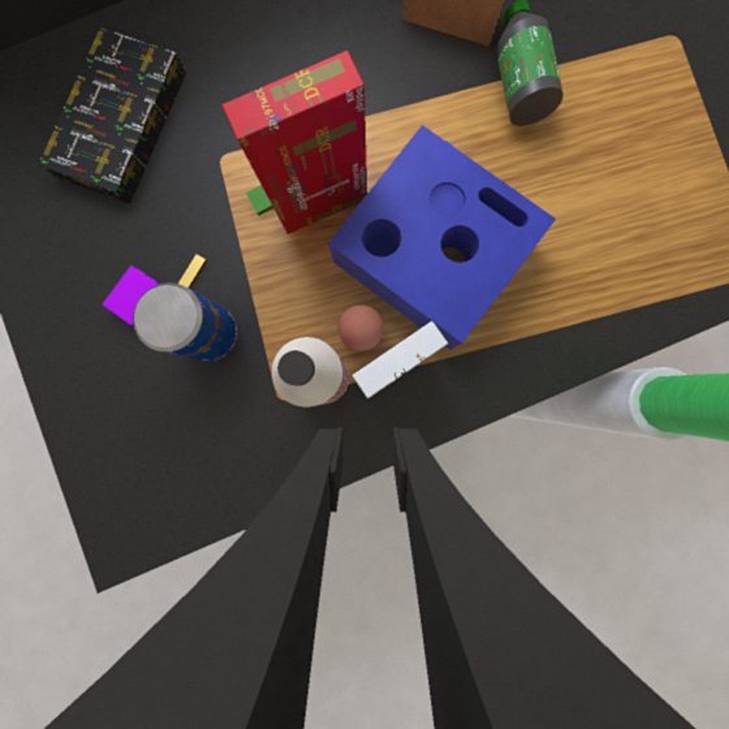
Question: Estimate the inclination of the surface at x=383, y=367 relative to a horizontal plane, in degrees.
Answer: 0°

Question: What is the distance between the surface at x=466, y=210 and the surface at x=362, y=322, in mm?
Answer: 179 mm

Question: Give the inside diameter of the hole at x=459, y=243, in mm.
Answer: 45 mm

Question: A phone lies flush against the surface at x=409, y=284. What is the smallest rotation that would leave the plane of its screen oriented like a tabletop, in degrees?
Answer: 0°

